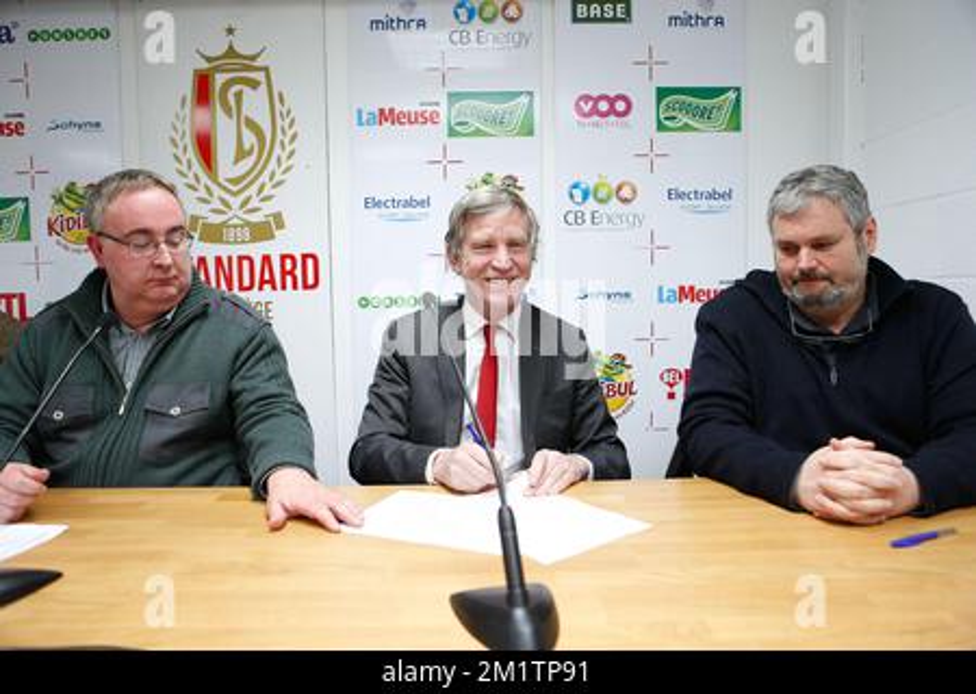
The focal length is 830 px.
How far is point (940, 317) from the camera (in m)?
1.374
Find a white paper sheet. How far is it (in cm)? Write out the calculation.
Position in the image: (482, 521)
Endpoints: (343, 528), (647, 528)
Span in pixels = 647 − 343 = 304 px
Actual span ≈ 38.9 cm
Distance from the camera = focal length × actual span / span in pixels = 830 × 38.9 / 304 = 106.2 cm
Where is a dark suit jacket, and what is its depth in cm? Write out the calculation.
Position in the image: (439, 397)
Endpoints: (367, 402), (601, 393)
Span in pixels = √((601 − 367)² + (402 − 393)²) = 234 px
Actual span ≈ 43.9 cm
Distance from the camera = focal length × actual span / span in pixels = 830 × 43.9 / 234 = 155.7 cm
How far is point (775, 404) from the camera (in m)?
1.389
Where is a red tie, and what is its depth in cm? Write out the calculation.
Position in the image: (489, 384)
Endpoints: (489, 326), (489, 443)
Span in pixels = 443 − 326 = 117 px
Actual span ≈ 21.8 cm
Distance from the camera = focal length × actual span / span in pixels = 830 × 21.8 / 117 = 154.6 cm
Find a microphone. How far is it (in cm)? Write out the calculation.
Position in the image: (515, 597)
Endpoints: (432, 293), (519, 649)
Span in pixels = √((519 − 432)² + (649 − 293)²) = 366 px
Actual span ≈ 35.2 cm
Distance from the camera = focal length × actual span / span in pixels = 830 × 35.2 / 366 = 79.8 cm
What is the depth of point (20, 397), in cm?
141.1
